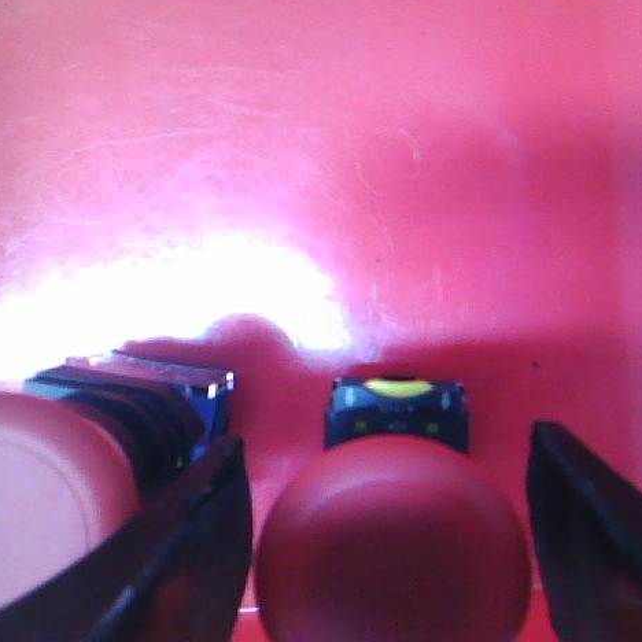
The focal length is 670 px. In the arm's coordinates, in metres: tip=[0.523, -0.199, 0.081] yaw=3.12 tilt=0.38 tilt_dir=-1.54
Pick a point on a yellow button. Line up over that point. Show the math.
Yellow button: at (384, 387)
Spot straight below the gripper: (399, 482)
Gap right in the image: about -0.003 m
Gap up in the image: about 0.014 m
Image right, in the arm's axes = (cos(yaw), sin(yaw)) = (cos(3.12), sin(3.12)) = (-1.000, 0.022)
Image up, in the arm's axes = (-sin(yaw), cos(yaw)) = (-0.022, -1.000)
Move = gap right * image right + gap up * image up = -0.003 * (-1.000, 0.022) + 0.014 * (-0.022, -1.000) = (0.003, -0.014) m
New position = tip + move = (0.523, -0.199) + (0.003, -0.014) = (0.526, -0.213) m
Distance to move = sqrt(0.003^2 + (-0.014)^2) = 0.014 m
Lined up before moving (within 0.02 m)? 0.014 < 0.02, so yes
